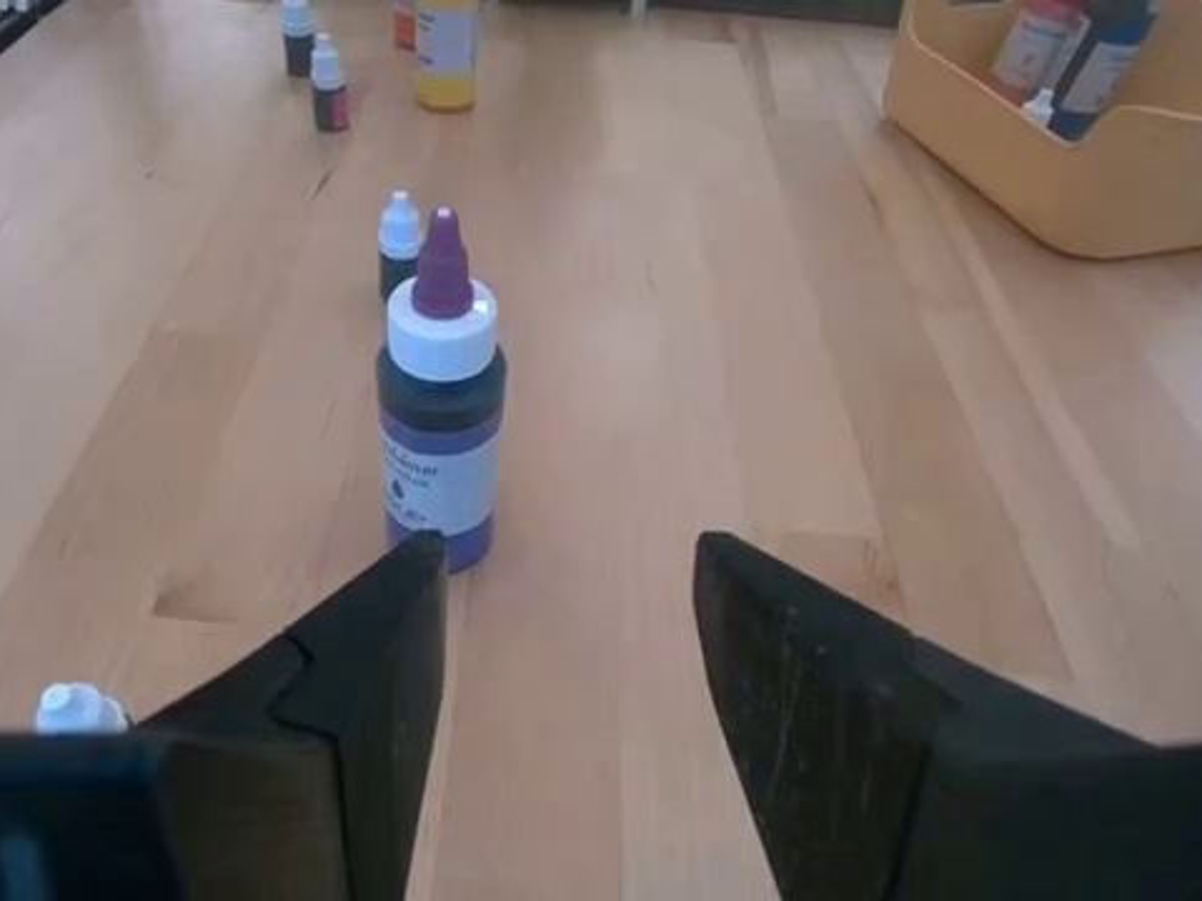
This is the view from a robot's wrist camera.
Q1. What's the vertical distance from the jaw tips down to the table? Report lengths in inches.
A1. The tool tip's height over the table is 4.8 inches.

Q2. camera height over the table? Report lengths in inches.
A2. The camera is 8.4 inches above the table.

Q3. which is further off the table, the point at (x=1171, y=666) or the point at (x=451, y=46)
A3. The one that's higher is the point at (x=451, y=46).

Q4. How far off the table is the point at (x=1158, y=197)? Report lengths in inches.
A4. The point at (x=1158, y=197) is 1.6 inches above the table.

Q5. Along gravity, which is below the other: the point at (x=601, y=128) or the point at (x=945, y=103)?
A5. Of the point at (x=601, y=128) and the point at (x=945, y=103), the point at (x=601, y=128) is lower.

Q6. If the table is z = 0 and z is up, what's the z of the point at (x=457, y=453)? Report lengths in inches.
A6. Measured up from the table, the point at (x=457, y=453) is at 2.1 inches.

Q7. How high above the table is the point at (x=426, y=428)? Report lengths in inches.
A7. Measured up from the table, the point at (x=426, y=428) is at 2.5 inches.

